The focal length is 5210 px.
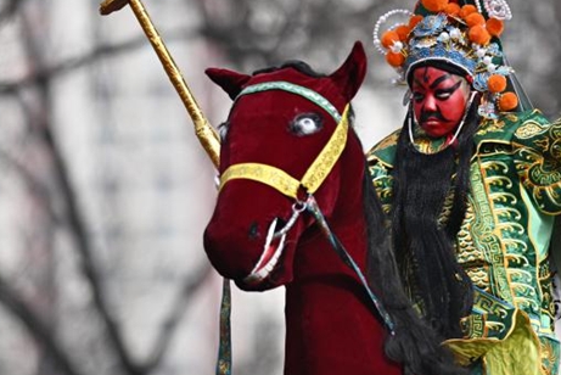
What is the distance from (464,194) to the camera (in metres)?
15.8

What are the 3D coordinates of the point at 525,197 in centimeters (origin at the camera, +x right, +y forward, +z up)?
(75, 1594, -3)

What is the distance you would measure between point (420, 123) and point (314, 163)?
88.8 inches

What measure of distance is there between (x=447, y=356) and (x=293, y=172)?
1014 mm

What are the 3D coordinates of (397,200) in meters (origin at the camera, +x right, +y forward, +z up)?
(0.35, 15.80, -0.04)

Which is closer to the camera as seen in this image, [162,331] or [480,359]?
[480,359]

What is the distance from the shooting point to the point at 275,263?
1366cm

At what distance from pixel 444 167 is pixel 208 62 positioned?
1142 inches

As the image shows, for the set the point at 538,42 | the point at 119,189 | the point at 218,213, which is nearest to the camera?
the point at 218,213

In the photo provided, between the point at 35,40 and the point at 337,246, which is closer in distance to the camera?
the point at 337,246

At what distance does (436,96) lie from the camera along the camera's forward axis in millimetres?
16000

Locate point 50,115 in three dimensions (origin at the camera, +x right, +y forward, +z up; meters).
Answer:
(-1.78, 40.46, 0.56)

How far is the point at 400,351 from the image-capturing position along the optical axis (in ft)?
46.8

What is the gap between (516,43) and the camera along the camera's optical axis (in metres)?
37.1

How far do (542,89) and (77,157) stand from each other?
1425cm

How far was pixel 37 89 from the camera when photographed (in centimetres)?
3974

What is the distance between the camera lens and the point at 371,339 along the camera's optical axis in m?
14.2

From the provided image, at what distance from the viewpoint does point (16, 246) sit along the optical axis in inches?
1986

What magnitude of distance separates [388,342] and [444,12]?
222 cm

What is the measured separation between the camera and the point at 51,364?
134 ft

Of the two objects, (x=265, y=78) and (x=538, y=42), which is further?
(x=538, y=42)

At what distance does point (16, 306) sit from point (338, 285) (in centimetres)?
2314

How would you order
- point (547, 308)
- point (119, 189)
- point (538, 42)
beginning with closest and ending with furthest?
1. point (547, 308)
2. point (538, 42)
3. point (119, 189)
